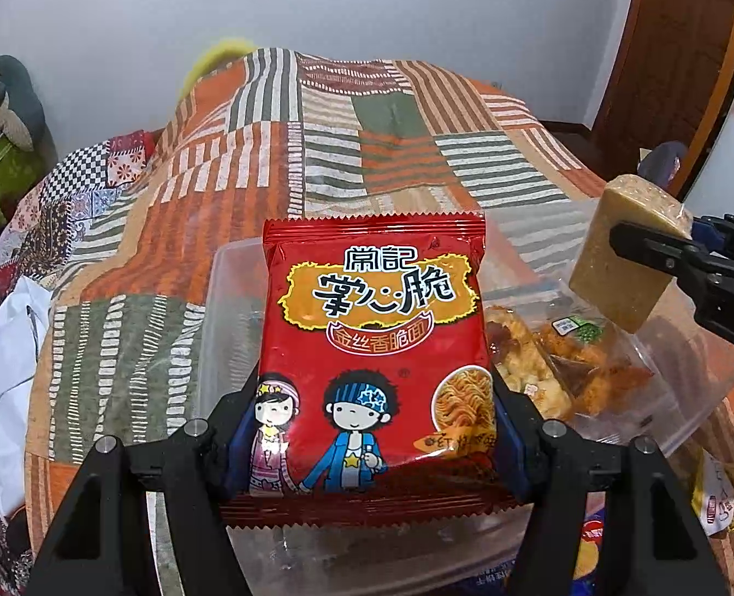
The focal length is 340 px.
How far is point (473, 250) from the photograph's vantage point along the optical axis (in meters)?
0.119

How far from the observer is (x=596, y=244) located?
0.488 ft

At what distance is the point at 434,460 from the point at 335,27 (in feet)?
4.771

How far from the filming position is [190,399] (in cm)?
16.7

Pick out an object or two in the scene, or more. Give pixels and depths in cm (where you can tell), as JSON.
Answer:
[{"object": "clear plastic box", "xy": [229, 305]}, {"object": "bar", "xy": [613, 285], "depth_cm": 15.0}, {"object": "wooden door", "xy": [677, 48]}, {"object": "red crispy-noodle packet", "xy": [374, 338], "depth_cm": 9.8}]

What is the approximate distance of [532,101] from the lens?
1.526 meters

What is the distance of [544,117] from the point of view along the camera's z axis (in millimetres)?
1638

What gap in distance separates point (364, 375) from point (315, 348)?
0.017 meters

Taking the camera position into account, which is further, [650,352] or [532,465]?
[650,352]

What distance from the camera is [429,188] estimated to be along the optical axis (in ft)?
1.245

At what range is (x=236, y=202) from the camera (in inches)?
12.69

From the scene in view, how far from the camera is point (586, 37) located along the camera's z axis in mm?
1167

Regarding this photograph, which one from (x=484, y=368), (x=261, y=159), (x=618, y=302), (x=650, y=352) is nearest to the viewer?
(x=484, y=368)

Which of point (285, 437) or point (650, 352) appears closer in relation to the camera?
point (285, 437)

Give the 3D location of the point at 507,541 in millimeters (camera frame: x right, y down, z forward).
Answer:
(67, 122, 123)

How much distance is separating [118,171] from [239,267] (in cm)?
74.3

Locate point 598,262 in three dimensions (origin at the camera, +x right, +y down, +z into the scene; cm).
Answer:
(12.7, -1.7, 15.2)

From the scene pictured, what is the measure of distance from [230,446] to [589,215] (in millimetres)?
396
